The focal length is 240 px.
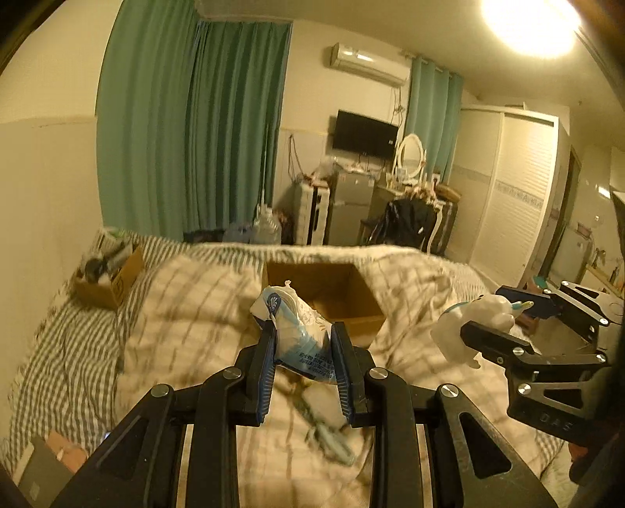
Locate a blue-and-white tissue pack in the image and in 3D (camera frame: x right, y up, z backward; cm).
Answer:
(293, 324), at (-0.4, -2.5, -10.3)

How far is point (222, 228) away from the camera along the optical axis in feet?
8.114

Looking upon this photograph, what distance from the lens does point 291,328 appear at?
0.335ft

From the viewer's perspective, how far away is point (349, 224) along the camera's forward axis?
2.308 m

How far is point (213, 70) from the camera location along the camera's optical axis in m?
1.666

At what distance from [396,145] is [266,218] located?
1.729 meters

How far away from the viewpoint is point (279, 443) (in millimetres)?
236

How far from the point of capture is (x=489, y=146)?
1.894 meters

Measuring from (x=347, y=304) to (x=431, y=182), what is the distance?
8.934 ft

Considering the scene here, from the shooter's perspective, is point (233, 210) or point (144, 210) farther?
point (233, 210)

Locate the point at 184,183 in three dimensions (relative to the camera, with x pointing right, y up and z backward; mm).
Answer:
(-1210, 850, -2140)

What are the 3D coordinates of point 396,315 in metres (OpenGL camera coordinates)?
(0.222, -0.114, -0.534)

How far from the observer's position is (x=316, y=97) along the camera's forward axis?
2000mm

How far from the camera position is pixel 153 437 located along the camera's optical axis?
0.144 ft

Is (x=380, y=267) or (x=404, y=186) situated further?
(x=404, y=186)

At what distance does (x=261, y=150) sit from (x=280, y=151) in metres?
0.190

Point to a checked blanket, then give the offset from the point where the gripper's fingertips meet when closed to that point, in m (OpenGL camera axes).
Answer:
[187,312], offset (-0.224, -0.053, -0.291)

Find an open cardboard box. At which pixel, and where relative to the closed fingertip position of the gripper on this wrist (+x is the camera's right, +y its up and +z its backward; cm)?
(344, 308), offset (10.0, -6.6, -44.8)

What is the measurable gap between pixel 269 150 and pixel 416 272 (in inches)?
82.92

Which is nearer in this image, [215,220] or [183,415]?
[183,415]
